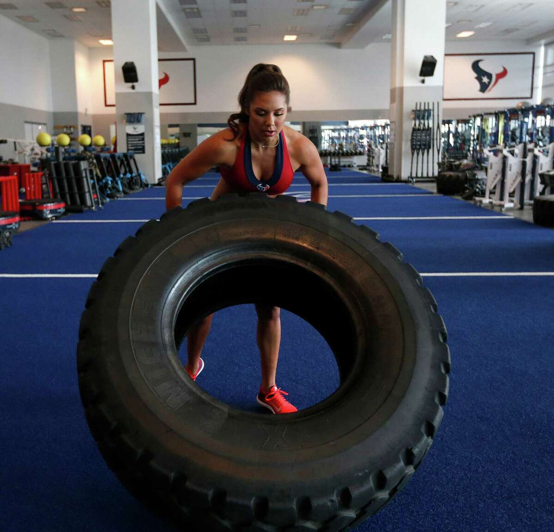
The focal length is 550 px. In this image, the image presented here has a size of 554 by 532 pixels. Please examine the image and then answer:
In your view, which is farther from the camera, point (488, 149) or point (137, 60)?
point (137, 60)

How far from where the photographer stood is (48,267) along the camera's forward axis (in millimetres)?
4688

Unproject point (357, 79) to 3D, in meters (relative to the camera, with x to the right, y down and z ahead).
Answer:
(2.89, -6.69, 19.81)

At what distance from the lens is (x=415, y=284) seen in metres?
1.50

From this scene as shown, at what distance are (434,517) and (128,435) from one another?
0.90 meters

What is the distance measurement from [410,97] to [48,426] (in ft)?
40.7

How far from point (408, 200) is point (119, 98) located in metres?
7.40

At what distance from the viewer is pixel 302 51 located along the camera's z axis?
1950 centimetres

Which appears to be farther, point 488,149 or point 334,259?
point 488,149

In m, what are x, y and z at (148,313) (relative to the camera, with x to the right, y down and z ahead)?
(-0.32, 0.12, 1.38)

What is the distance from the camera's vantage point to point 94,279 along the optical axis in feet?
13.8

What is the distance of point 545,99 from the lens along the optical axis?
13.8 metres

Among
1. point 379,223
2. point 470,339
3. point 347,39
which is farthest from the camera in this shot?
point 347,39

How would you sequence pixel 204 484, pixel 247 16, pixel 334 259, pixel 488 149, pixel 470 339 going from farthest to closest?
1. pixel 247 16
2. pixel 488 149
3. pixel 470 339
4. pixel 334 259
5. pixel 204 484

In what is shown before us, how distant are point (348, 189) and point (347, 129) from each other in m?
9.56

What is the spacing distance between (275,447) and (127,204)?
9.00m

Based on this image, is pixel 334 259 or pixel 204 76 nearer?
pixel 334 259

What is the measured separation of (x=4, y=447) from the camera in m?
1.88

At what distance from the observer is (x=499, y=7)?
1512cm

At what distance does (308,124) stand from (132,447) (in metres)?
19.8

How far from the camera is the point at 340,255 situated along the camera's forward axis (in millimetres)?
1545

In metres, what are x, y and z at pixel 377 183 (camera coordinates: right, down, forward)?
(2.39, -1.96, 13.16)

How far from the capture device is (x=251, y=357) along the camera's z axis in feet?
8.79
